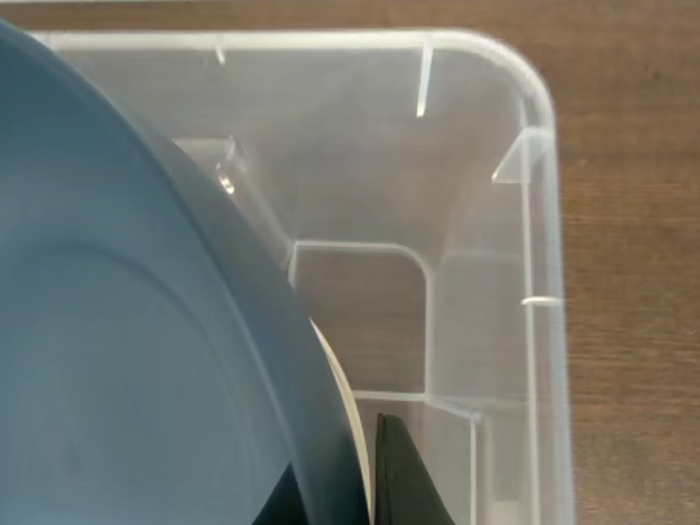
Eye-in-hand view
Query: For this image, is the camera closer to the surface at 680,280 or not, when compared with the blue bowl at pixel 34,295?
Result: No.
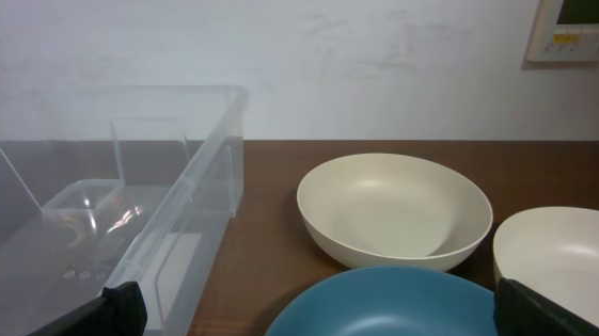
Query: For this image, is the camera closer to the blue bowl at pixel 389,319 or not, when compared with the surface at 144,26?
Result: Yes.
